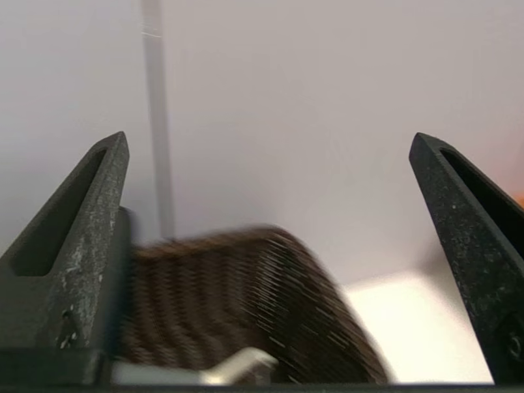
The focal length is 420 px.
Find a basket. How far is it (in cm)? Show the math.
Pixel: (233, 291)
Endpoints: (132, 304), (345, 306)
Apparent size = √((345 - 132)² + (306 - 304)²) = 213 px
Real size ≈ 18.4 cm
Depth = focal length × real size / apparent size = 420 × 18.4 / 213 = 36.3 cm
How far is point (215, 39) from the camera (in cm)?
30.6
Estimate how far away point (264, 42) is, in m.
0.318
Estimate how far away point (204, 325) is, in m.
0.402
